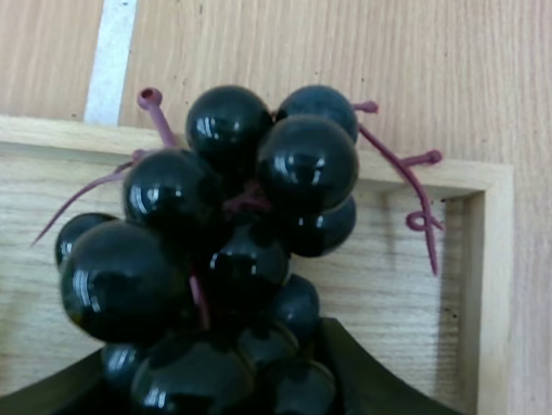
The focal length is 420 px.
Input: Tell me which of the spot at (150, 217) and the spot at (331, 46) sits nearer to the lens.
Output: The spot at (150, 217).
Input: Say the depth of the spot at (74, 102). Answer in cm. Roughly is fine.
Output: 13 centimeters.
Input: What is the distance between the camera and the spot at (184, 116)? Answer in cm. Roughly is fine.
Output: 13 centimeters.
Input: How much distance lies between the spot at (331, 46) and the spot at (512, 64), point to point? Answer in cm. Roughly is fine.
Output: 6 centimeters.
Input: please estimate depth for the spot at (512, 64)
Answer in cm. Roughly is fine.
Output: 13 centimeters.
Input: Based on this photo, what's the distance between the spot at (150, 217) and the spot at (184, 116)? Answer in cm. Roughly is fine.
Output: 6 centimeters.
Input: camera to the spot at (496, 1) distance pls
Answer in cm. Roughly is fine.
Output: 13 centimeters.
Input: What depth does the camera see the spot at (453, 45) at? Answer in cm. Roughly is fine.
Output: 13 centimeters.
